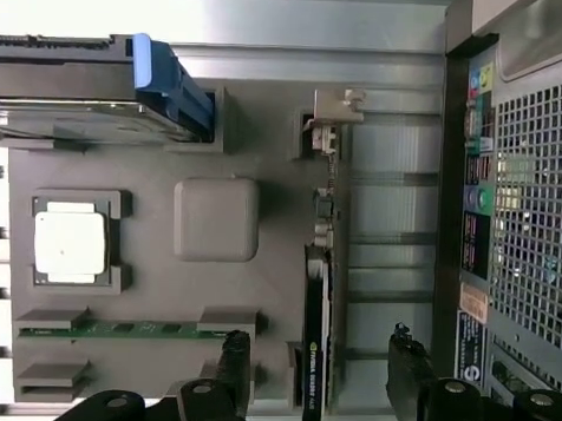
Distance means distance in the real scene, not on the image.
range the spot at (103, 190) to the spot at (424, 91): 8 in.
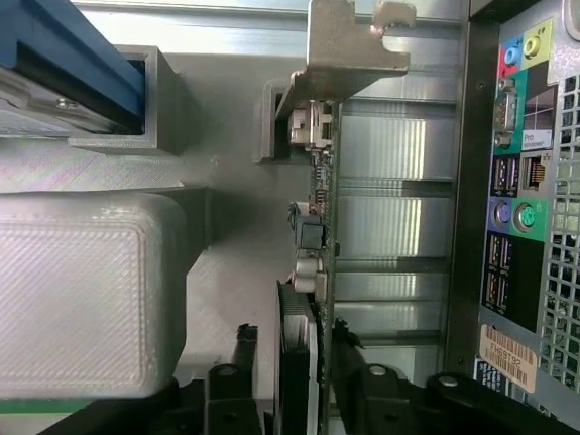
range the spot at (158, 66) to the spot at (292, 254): 4 in.
